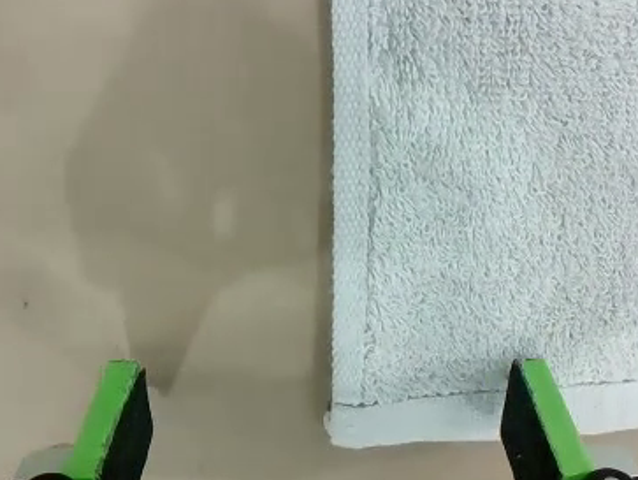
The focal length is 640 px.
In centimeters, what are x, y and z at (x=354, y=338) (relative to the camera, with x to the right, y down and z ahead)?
(0.8, 2.3, 14.6)

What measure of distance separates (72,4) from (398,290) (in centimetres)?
9.2

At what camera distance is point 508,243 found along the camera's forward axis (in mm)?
136

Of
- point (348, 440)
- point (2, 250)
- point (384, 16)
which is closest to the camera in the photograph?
point (384, 16)

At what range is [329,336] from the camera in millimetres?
147

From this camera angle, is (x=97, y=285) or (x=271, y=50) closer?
(x=271, y=50)

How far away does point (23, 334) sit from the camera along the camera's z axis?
14.7cm

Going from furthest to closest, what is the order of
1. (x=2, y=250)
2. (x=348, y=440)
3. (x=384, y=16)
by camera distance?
(x=348, y=440) → (x=2, y=250) → (x=384, y=16)

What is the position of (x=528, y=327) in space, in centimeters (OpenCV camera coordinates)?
(5.0, 2.1, 14.6)

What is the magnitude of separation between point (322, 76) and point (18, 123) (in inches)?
2.55

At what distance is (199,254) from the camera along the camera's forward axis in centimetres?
13.7

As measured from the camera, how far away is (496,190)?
13.1cm

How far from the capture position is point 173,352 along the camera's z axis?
0.15 meters

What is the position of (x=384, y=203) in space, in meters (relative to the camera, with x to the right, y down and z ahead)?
(0.014, -0.008, 0.132)

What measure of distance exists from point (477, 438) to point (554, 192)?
71mm

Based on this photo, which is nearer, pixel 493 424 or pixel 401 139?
pixel 401 139

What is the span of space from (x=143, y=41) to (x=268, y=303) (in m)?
0.06

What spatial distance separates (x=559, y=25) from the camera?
0.378 ft

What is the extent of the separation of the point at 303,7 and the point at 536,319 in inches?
3.48

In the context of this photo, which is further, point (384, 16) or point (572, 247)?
point (572, 247)

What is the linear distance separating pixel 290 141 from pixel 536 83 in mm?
51

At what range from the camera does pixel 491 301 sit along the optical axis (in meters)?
0.14

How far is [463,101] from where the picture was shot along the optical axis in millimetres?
122
